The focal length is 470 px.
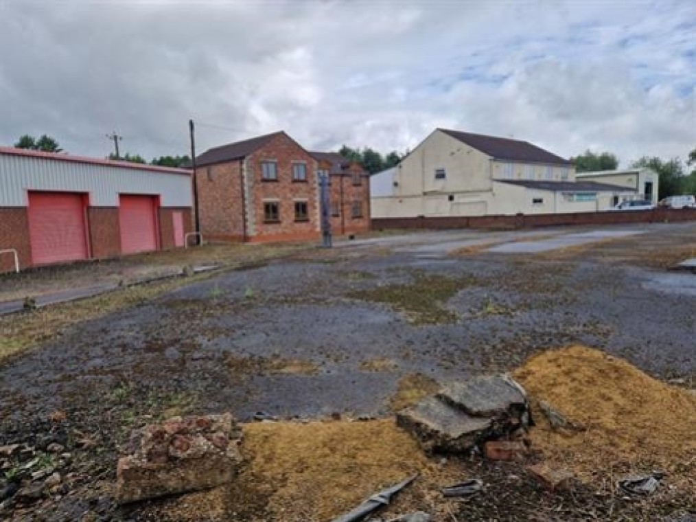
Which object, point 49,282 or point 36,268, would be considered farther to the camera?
point 36,268

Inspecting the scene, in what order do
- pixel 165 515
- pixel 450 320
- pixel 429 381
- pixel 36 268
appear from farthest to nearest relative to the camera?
pixel 36 268, pixel 450 320, pixel 429 381, pixel 165 515

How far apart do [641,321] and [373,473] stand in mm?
5891

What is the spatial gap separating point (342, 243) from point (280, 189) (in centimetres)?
641

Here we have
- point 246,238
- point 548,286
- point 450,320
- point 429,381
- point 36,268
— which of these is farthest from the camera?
point 246,238

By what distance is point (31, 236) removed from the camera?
17.5 m

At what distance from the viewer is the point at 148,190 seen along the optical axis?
22.8 meters

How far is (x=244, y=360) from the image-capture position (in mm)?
5652

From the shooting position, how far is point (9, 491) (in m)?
3.03

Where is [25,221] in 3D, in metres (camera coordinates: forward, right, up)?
(17.05, -11.67, 1.43)

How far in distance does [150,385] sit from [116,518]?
7.67 ft

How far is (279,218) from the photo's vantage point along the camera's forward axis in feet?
98.3

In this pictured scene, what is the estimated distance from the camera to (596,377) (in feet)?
13.1

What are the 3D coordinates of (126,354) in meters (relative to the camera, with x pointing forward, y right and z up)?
(6.07, -2.85, -1.20)

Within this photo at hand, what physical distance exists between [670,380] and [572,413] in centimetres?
187

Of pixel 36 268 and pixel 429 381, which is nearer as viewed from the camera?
pixel 429 381

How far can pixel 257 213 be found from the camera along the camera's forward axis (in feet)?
94.1

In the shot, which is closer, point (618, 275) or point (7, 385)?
point (7, 385)

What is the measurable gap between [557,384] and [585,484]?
128 cm

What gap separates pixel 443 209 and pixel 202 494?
41083 mm

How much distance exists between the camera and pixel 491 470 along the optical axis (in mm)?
2926

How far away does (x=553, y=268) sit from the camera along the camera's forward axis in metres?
12.9

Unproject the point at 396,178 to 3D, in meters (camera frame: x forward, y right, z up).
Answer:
(46.09, 4.73, 8.08)
